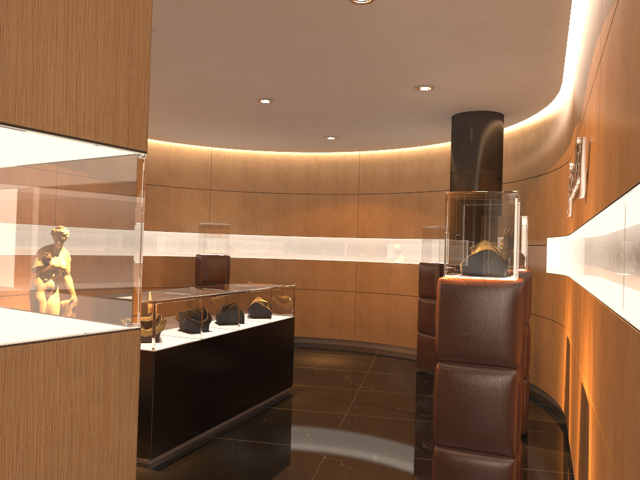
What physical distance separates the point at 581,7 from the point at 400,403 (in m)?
4.12

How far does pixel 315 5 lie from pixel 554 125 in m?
3.60

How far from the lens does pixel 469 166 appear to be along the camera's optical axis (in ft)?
21.3

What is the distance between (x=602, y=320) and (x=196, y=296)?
10.3 feet

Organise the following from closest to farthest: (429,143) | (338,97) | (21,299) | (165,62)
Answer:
(21,299) < (165,62) < (338,97) < (429,143)

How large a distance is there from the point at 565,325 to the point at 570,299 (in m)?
0.69

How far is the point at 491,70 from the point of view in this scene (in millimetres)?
5028

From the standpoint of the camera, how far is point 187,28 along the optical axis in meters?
4.27

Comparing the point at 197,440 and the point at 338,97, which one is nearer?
the point at 197,440

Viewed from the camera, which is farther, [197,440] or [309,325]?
[309,325]

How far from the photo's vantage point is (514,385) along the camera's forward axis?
3047 mm

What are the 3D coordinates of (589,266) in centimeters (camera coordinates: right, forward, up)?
(150, 308, -15)

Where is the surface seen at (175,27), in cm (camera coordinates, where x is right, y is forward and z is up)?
(-111, 426, 163)

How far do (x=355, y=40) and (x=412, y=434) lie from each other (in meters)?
3.43

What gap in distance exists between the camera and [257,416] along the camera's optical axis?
5.38 meters

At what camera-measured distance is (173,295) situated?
4.54m

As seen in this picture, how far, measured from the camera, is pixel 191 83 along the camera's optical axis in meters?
5.72

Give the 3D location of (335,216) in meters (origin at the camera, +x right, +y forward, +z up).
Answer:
(0.26, 9.59, 0.41)

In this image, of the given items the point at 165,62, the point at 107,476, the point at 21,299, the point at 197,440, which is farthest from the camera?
the point at 165,62

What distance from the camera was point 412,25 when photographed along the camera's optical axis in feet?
13.4

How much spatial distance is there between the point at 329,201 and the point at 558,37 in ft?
18.7

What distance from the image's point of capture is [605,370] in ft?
7.13

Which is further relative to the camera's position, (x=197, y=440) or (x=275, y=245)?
(x=275, y=245)
